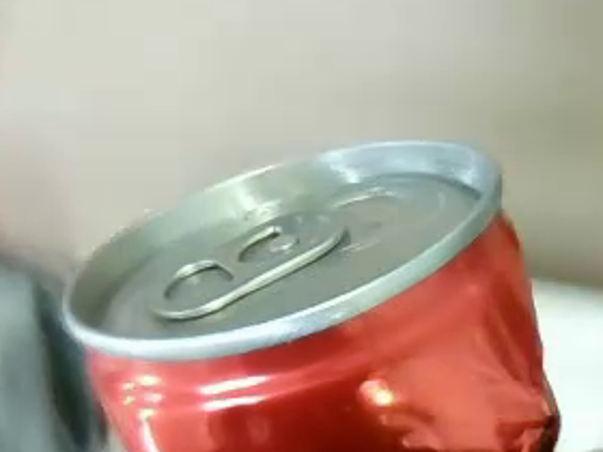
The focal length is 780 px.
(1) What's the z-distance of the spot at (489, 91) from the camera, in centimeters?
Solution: 28.0cm
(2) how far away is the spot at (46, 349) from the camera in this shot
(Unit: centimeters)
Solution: 37.1cm
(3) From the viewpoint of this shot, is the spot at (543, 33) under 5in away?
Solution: no
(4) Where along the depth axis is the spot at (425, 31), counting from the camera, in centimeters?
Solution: 27.8cm
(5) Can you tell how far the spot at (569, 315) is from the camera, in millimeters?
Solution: 280mm
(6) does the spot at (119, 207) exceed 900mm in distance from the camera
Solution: no
